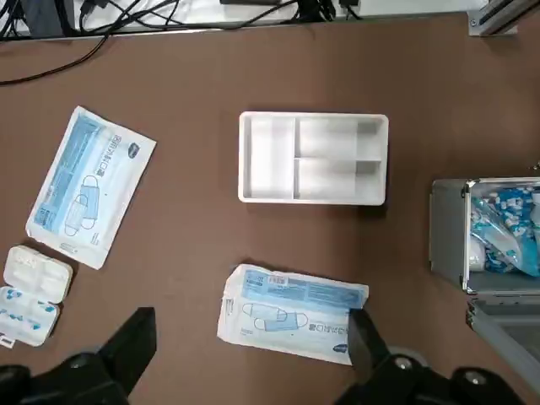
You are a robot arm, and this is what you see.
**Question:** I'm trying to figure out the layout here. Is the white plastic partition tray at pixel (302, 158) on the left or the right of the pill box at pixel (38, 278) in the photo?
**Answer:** right

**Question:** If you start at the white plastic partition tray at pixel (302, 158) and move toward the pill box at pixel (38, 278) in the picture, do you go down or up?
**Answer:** down

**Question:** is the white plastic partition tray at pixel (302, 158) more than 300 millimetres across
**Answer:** no

